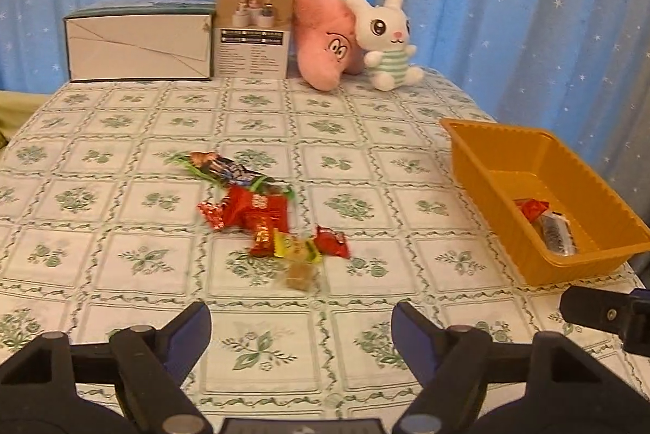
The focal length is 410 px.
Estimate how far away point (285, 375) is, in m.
0.275
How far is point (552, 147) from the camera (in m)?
0.522
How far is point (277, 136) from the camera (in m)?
0.536
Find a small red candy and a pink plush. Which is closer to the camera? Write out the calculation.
Small red candy: pixel (329, 241), depth ≈ 36.8 cm
Pink plush: pixel (326, 47), depth ≈ 67.8 cm
Compare the depths: 36.8 < 67.8
Closer: small red candy
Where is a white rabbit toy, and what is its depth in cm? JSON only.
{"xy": [381, 27], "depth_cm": 65.2}
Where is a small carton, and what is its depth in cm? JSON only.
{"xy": [254, 3], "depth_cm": 62.2}
